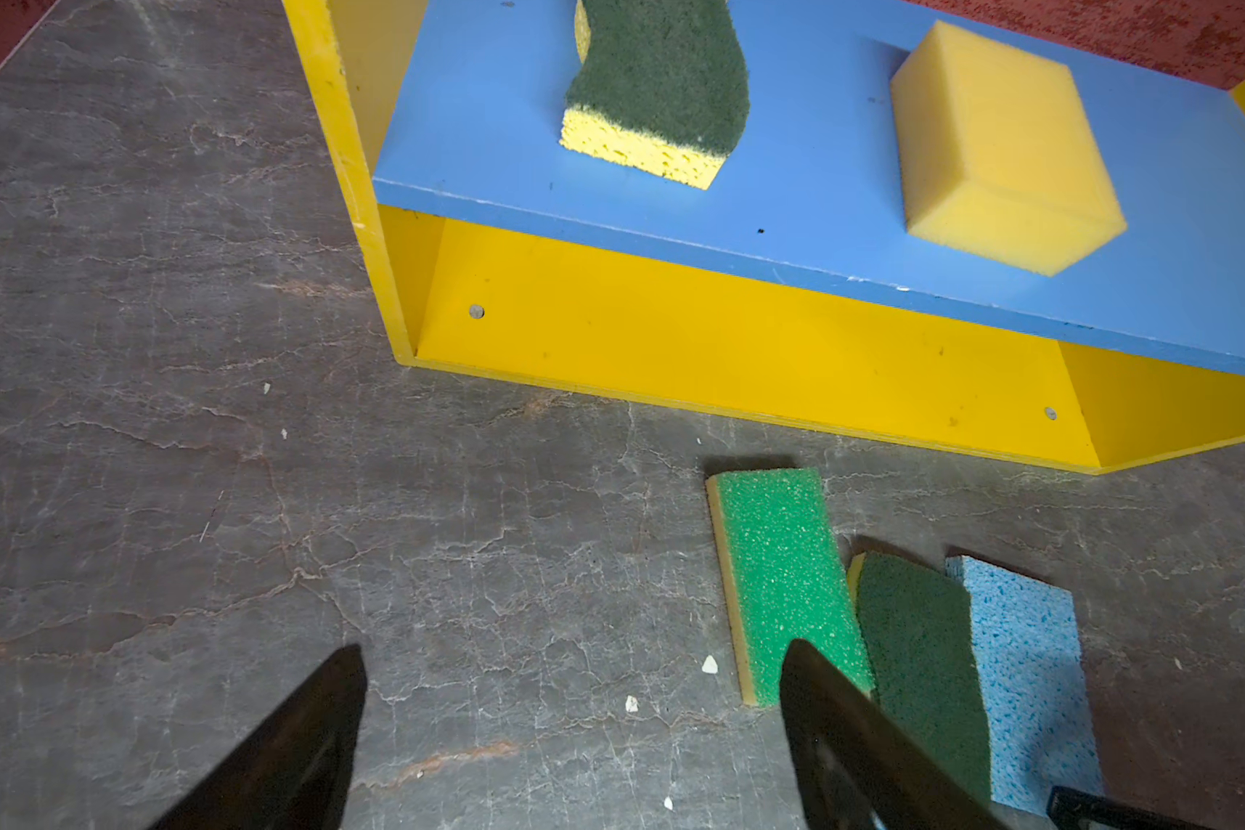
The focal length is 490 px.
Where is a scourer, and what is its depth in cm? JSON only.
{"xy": [658, 93], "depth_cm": 18.6}
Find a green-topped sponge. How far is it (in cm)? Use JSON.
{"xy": [914, 607], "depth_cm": 27.8}
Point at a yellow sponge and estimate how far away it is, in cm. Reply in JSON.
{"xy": [1006, 181], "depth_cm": 19.0}
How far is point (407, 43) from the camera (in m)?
0.193
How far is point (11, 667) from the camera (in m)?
0.219
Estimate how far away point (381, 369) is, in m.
0.301
